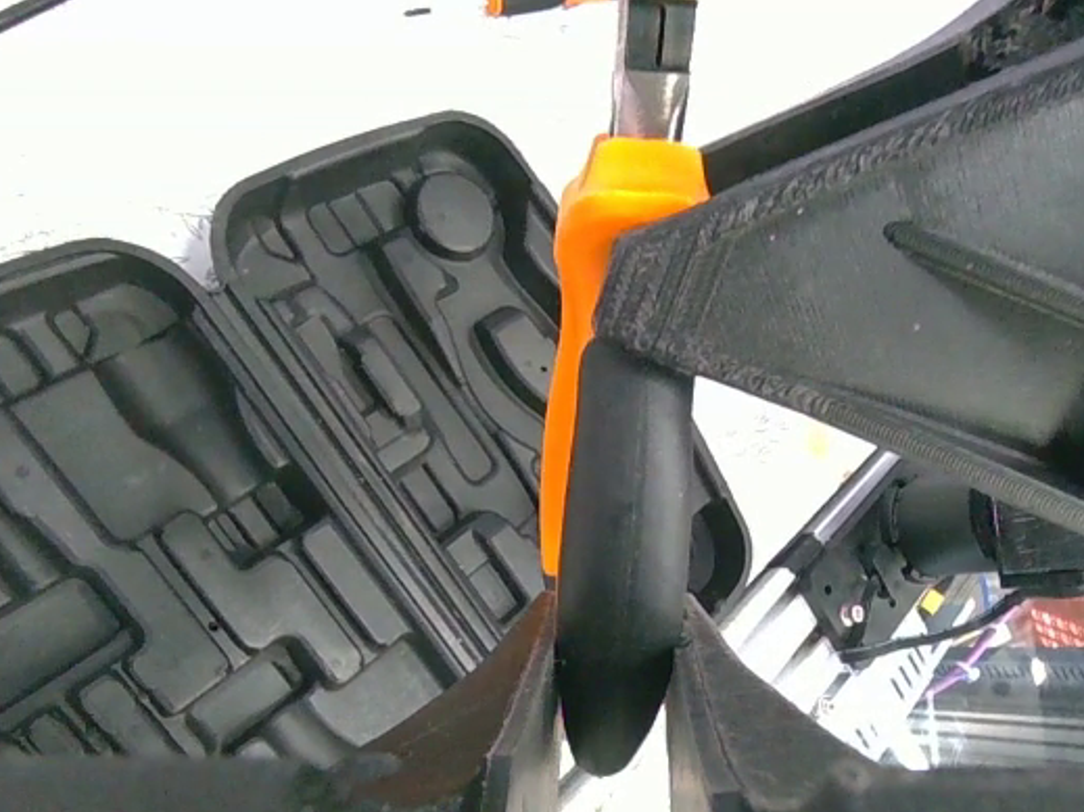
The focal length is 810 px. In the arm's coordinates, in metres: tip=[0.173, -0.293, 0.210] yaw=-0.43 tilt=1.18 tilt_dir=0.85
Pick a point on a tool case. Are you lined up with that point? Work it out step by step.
Tool case: at (249, 495)
Going straight down, the gripper lands at: (338, 643)
Error right in the picture: about -0.032 m
Error up in the picture: about 0.051 m
Picture right, in the arm's axes = (cos(yaw), sin(yaw)) = (cos(-0.43), sin(-0.43)) = (0.909, -0.417)
Picture up, in the arm's axes = (-sin(yaw), cos(yaw)) = (0.417, 0.909)
Move = error right * picture right + error up * picture up = -0.032 * (0.909, -0.417) + 0.051 * (0.417, 0.909) = (-0.008, 0.060) m
Goal = tip + move = (0.173, -0.293) + (-0.008, 0.060) = (0.165, -0.233) m
Length of the move = sqrt((-0.008)^2 + 0.060^2) = 0.061 m
Lined up (within 0.02 m)? 0.061 >= 0.02, so no
